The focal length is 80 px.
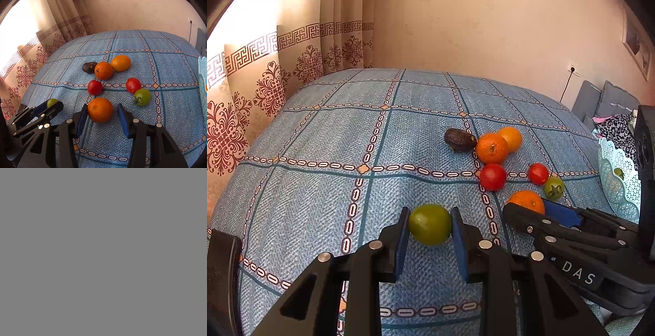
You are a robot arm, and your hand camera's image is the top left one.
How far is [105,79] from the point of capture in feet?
0.518

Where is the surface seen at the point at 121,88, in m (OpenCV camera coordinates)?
(0.035, 0.006, 0.146)

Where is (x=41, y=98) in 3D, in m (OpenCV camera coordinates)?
(-0.178, 0.039, 0.180)

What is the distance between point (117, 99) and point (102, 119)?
48 mm

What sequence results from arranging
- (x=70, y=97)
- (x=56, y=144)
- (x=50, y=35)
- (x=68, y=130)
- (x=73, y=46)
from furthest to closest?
(x=50, y=35)
(x=73, y=46)
(x=70, y=97)
(x=56, y=144)
(x=68, y=130)

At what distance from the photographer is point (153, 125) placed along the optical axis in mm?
65

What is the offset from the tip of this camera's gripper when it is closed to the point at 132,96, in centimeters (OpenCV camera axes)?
(5.0, -1.8, 0.2)

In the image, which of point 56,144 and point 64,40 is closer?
point 56,144

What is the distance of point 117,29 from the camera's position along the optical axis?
854 millimetres

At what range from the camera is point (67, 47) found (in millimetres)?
363

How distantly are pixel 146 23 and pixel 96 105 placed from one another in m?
1.121

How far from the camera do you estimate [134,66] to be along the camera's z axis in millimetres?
170

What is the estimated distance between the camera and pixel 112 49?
0.233 meters

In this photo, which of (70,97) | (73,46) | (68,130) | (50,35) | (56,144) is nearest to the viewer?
(68,130)

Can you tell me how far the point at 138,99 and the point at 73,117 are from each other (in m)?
0.089

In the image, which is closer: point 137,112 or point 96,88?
point 137,112

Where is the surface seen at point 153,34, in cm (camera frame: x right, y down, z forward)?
(24.5, -24.8, 26.8)

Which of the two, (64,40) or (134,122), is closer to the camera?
(134,122)

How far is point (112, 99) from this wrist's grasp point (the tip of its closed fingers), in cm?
2.1

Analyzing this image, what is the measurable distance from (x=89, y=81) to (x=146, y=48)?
0.652ft

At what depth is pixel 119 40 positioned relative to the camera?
0.860 ft

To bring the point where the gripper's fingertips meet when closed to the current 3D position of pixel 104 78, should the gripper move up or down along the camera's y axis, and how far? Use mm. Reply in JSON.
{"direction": "up", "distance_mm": 50}

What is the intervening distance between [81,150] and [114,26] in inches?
45.82

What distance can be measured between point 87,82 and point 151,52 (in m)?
0.196

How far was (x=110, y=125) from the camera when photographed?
0.360 feet

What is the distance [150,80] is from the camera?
13.7 centimetres

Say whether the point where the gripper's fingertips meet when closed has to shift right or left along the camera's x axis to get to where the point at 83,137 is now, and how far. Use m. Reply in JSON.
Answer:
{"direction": "left", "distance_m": 0.033}
